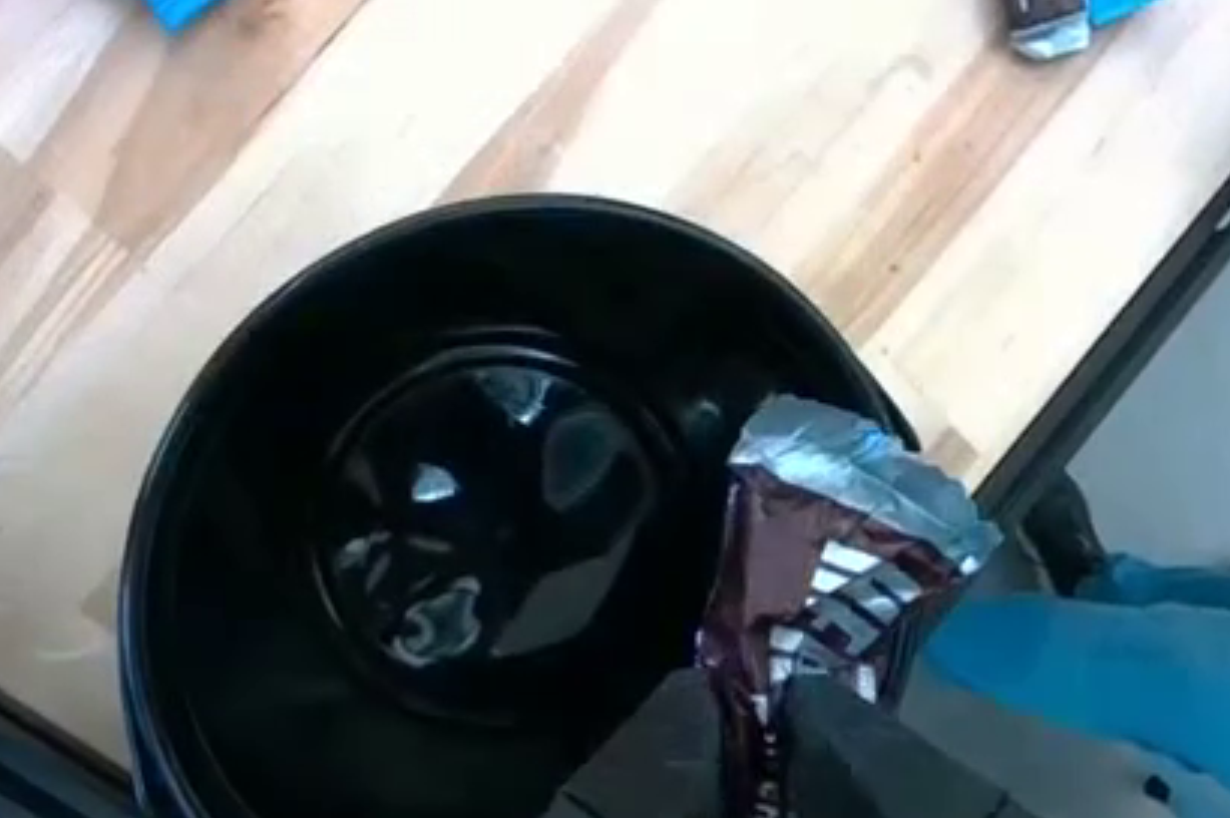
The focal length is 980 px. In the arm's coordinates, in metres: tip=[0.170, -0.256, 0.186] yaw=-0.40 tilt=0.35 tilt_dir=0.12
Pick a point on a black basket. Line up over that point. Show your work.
Black basket: at (461, 566)
Where the gripper would land: (523, 515)
Offset right in the picture ≈ -0.017 m
Offset up in the picture ≈ -0.014 m
Picture right, in the arm's axes = (cos(yaw), sin(yaw)) = (cos(-0.40), sin(-0.40)) = (0.921, -0.389)
Picture up, in the arm's axes = (-sin(yaw), cos(yaw)) = (0.389, 0.921)
Move = offset right × picture right + offset up × picture up = -0.017 × (0.921, -0.389) + (-0.014) × (0.389, 0.921) = (-0.021, -0.006) m
New position = tip + move = (0.170, -0.256) + (-0.021, -0.006) = (0.149, -0.262) m
Distance to move = √((-0.021)² + (-0.006)²) = 0.022 m
Already lined up (within 0.02 m)? 0.022 ≥ 0.02, so no
